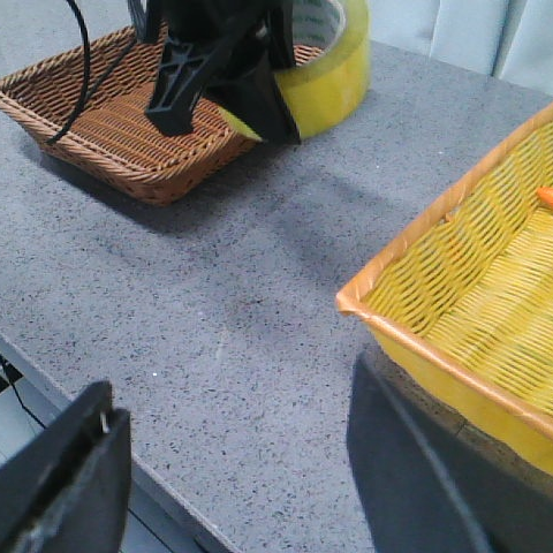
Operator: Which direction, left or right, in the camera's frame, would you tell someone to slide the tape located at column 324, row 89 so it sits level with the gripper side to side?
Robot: left
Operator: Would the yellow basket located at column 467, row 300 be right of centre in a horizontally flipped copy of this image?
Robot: no
